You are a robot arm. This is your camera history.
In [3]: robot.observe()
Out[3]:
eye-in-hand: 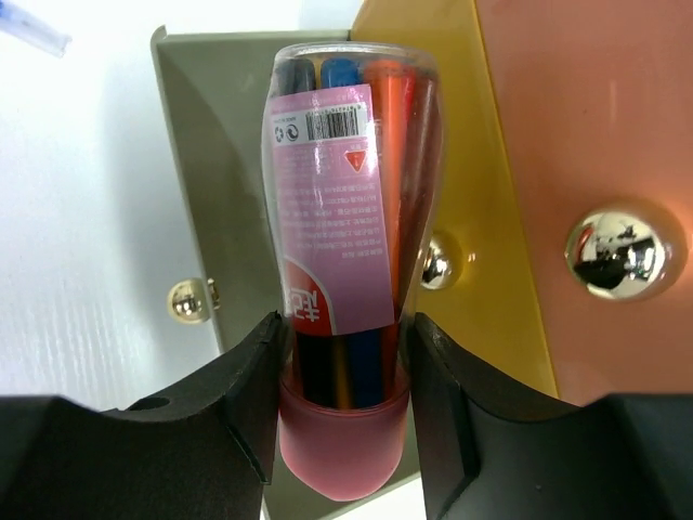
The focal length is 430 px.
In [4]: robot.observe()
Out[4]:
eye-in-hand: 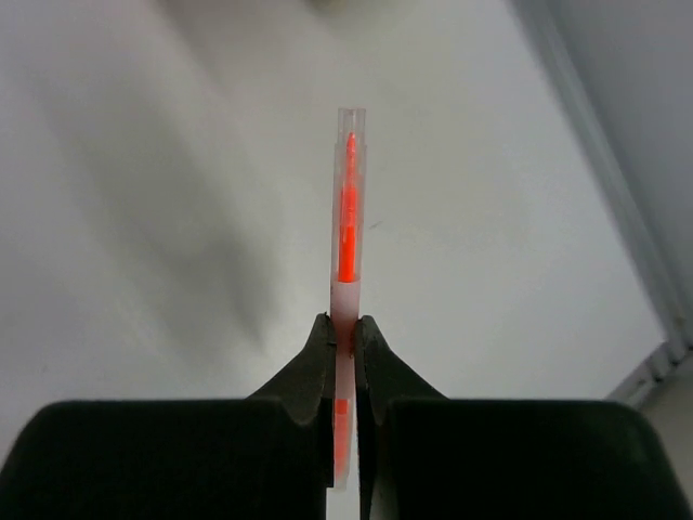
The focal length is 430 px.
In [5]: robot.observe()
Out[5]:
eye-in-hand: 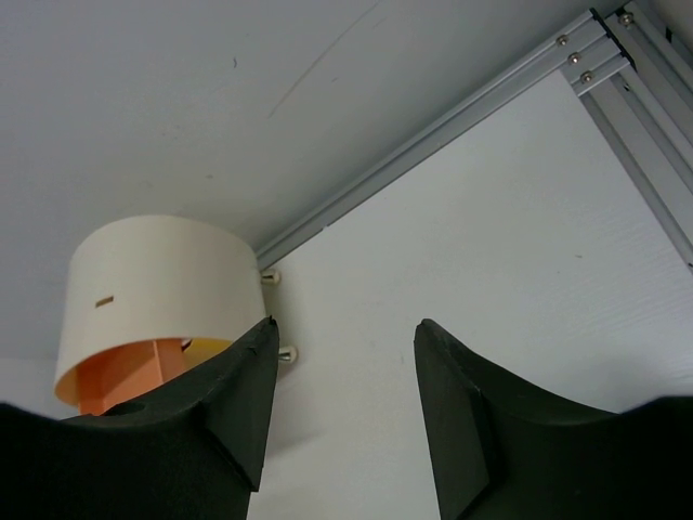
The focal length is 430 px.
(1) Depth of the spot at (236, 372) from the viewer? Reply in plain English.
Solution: The camera is 9.4 cm from the spot at (236, 372).
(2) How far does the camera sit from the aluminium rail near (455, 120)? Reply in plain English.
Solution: 51.9 cm.
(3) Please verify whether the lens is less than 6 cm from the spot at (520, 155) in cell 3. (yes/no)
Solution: no
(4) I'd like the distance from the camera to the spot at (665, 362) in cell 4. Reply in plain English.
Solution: 45.1 cm or so.
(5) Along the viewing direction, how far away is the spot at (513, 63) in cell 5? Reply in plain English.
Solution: That's 49.5 cm.
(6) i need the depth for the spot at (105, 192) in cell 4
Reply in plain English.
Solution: Approximately 27.7 cm.
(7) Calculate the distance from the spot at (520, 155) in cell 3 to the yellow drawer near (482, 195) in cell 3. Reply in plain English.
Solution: Roughly 2.1 cm in a straight line.
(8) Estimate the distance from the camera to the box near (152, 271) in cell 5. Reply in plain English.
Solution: The box near (152, 271) in cell 5 sits about 46.1 cm away.
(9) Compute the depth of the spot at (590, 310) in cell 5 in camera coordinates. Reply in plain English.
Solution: Approximately 36.0 cm.
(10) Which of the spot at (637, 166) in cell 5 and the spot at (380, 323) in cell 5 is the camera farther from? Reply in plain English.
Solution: It's the spot at (380, 323) in cell 5.
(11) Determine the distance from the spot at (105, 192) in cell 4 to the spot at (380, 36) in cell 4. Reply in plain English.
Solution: About 23.4 cm apart.
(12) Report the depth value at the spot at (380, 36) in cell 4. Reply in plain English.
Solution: It's about 33.3 cm away.
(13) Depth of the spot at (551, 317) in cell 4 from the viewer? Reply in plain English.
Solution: Its depth is about 39.1 cm.
